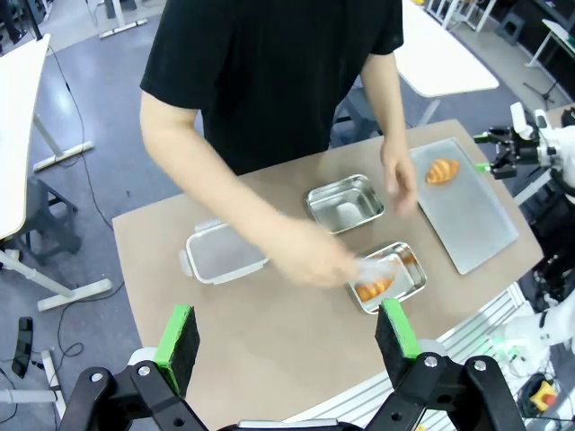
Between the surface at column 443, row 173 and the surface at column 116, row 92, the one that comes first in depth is the surface at column 443, row 173.
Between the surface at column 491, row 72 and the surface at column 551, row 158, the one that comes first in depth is the surface at column 551, row 158.
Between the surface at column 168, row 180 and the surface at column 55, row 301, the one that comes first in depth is the surface at column 55, row 301.
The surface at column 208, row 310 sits 0.70 metres from the camera.
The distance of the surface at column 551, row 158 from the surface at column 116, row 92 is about 2.62 metres.
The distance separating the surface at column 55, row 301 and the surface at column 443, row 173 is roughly 1.90 metres.
